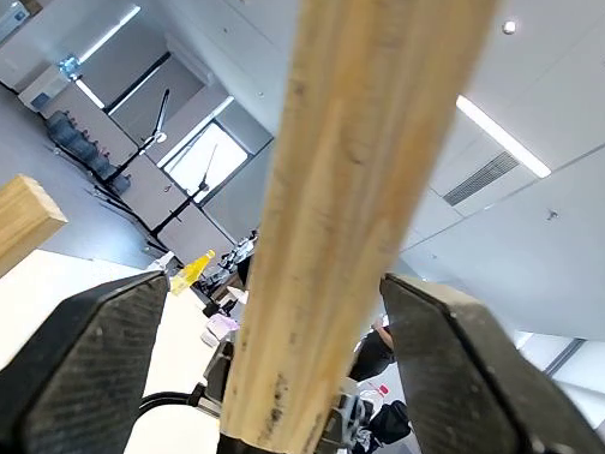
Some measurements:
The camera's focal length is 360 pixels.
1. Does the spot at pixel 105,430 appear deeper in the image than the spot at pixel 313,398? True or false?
false
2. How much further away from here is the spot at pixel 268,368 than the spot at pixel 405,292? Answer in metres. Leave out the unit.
0.031
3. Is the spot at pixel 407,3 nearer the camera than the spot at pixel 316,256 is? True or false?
true
